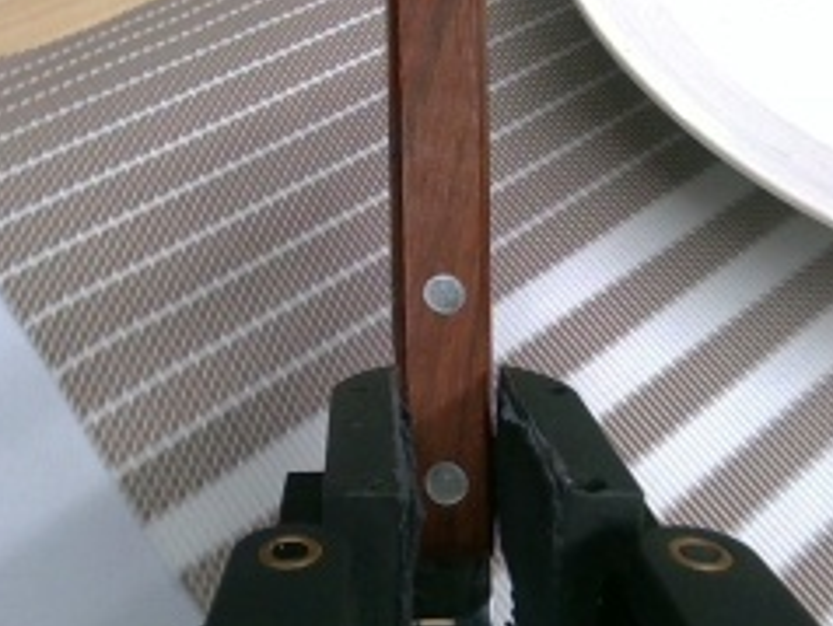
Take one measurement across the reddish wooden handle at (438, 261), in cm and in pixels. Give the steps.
Actual size ≈ 1.2 cm
Opposite edges: (393, 262), (487, 261)
Size in the image = √((487 − 393)² + (262 − 261)²) = 94 px
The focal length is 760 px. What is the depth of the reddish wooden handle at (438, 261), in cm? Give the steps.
Depth = focal length × actual size ÷ size in the image = 760 × 1.2 ÷ 94 = 9.7 cm
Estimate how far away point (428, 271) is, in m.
0.09
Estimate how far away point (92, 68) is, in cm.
19.6
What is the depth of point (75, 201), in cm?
17.0
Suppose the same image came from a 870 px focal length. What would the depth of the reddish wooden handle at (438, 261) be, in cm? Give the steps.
Depth = focal length × actual size ÷ size in the image = 870 × 1.2 ÷ 94 = 11.1 cm
